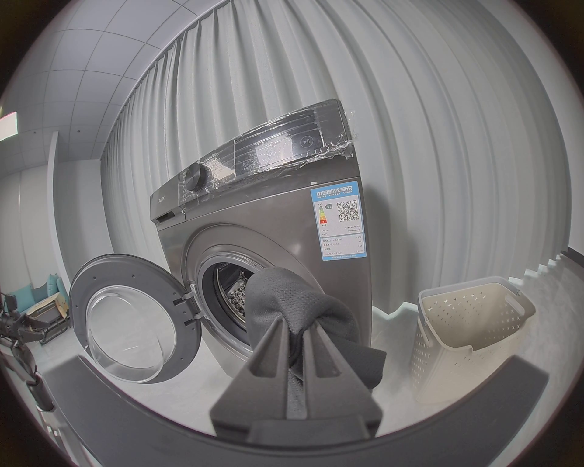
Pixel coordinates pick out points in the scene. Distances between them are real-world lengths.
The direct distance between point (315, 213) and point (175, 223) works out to 366 mm.
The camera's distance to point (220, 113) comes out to 774 mm.
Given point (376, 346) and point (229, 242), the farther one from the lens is point (376, 346).
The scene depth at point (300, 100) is 685 mm.
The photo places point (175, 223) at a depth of 359 mm.
